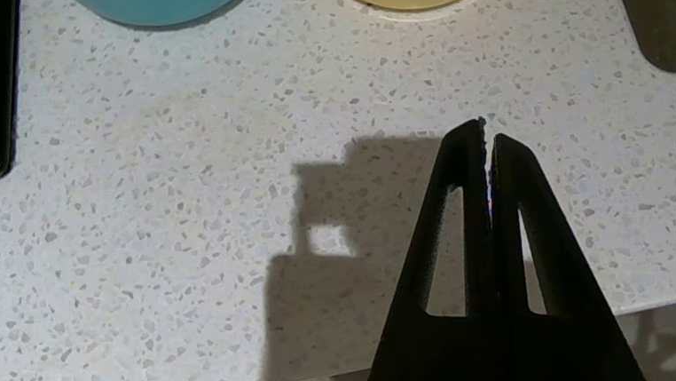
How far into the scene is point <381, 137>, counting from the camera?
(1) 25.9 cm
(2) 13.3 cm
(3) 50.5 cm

1

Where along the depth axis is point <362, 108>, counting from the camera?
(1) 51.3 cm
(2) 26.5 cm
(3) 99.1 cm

2

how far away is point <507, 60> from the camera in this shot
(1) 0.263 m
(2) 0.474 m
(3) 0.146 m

1

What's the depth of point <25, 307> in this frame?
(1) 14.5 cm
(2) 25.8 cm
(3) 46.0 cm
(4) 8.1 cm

2

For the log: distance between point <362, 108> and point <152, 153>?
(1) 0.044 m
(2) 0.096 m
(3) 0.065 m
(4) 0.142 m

2

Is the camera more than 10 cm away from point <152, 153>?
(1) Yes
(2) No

1

